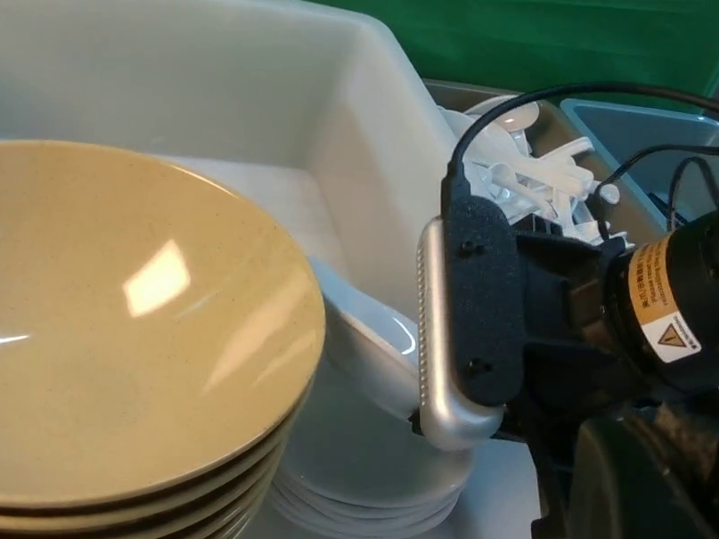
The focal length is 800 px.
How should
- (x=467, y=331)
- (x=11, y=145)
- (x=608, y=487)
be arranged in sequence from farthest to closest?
1. (x=11, y=145)
2. (x=467, y=331)
3. (x=608, y=487)

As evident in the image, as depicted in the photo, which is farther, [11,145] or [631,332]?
[11,145]

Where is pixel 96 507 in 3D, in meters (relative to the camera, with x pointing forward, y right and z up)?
(0.279, -0.091, -0.083)

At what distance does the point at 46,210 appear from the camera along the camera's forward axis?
1.363 feet

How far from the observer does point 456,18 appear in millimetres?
766

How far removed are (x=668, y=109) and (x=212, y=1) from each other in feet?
1.768

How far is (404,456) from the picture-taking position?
0.460m

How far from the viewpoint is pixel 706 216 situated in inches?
11.79

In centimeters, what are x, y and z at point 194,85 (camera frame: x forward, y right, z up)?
(65.5, -13.4, 15.0)

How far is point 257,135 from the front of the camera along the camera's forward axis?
707 mm

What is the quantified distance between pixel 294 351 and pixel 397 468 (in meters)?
0.121

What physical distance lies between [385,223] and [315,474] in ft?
0.803

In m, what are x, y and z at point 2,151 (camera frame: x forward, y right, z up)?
(0.400, -0.178, 0.059)

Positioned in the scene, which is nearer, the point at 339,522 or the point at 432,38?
the point at 339,522

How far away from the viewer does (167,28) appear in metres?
0.618

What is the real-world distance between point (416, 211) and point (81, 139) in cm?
28.4

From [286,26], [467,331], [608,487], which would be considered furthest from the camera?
[286,26]

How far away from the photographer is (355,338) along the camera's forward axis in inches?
15.80

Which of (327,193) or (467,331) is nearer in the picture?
(467,331)

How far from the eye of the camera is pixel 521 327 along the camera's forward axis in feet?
0.977

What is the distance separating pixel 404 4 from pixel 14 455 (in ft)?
1.777

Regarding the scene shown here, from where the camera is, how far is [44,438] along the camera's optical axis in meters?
0.371

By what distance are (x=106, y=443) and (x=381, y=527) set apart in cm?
15.4
